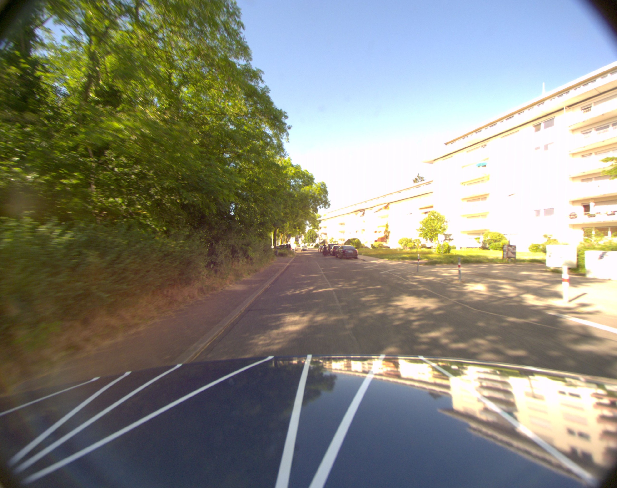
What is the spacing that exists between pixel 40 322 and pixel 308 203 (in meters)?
25.8

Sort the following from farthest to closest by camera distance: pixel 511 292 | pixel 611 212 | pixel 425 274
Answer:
1. pixel 611 212
2. pixel 425 274
3. pixel 511 292

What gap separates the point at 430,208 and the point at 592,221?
2252 centimetres

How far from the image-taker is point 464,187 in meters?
36.8

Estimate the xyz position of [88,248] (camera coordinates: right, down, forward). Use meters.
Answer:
(-3.79, 0.04, 3.72)

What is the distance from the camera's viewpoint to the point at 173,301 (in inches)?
224

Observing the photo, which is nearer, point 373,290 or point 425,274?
point 373,290

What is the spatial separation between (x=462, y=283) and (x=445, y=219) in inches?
1340

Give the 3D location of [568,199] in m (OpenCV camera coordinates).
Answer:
(29.62, -5.40, 24.79)

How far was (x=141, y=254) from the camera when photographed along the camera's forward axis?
4.33 metres

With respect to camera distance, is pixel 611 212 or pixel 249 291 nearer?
pixel 249 291

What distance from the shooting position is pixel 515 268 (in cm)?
1415

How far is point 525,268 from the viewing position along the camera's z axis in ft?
45.6

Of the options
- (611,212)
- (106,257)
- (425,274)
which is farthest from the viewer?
(611,212)

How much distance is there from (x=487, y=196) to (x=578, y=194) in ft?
32.0

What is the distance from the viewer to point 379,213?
186ft

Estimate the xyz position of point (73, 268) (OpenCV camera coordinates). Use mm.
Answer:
(-3712, 348, 3411)

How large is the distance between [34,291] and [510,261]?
2064 centimetres

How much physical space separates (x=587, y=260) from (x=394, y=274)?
751cm

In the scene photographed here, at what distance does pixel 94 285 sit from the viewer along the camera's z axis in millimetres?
3668

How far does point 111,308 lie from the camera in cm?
401

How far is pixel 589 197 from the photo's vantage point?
76.2ft

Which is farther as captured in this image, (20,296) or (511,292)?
(511,292)
